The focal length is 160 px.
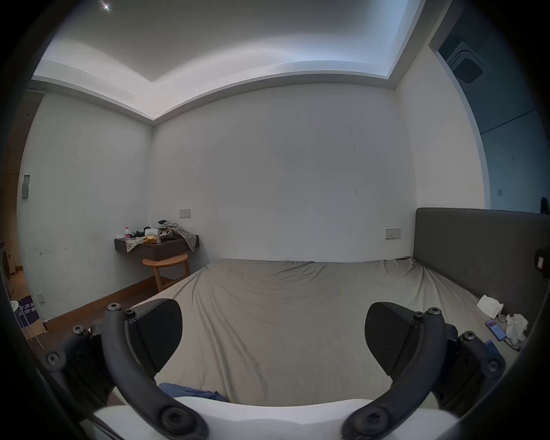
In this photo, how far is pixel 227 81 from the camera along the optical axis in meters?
1.39

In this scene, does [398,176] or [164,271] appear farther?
[164,271]

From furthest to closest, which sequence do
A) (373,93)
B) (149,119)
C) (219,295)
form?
(149,119) → (373,93) → (219,295)

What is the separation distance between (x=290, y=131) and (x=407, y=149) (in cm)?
120.3

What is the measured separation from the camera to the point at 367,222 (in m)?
1.33

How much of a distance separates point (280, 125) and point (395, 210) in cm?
137.1

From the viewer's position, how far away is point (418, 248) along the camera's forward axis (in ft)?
3.67

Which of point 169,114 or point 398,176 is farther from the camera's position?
point 169,114

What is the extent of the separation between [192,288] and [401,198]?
1881 mm

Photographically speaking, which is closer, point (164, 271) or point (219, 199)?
point (219, 199)

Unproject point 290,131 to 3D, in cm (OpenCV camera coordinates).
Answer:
(14.4, -85.2, 141.0)

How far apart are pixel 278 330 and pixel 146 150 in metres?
2.65

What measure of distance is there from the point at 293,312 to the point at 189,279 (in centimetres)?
82.2

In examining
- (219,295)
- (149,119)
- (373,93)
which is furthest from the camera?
(149,119)

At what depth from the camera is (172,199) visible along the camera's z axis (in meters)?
1.74

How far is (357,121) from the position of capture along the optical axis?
1.26 metres

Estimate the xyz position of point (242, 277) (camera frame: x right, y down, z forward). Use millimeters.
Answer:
(-244, 424, 1166)

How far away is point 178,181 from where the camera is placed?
5.604 ft

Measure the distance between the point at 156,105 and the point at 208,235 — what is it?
207.2cm

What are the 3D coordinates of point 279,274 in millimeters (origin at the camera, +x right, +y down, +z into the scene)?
(34, 411, 1204)

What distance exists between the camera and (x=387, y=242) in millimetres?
1293

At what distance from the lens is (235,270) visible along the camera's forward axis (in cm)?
129.6

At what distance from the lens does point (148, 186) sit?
1.85 meters
